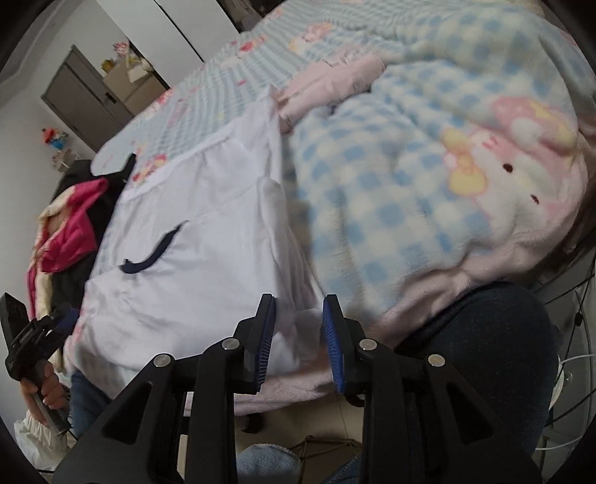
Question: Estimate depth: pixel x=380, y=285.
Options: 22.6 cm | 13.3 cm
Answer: 13.3 cm

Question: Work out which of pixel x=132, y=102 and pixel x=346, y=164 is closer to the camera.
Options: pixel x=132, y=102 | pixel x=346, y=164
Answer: pixel x=346, y=164

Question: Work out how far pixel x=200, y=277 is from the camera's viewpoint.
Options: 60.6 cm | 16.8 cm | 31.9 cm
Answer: 16.8 cm

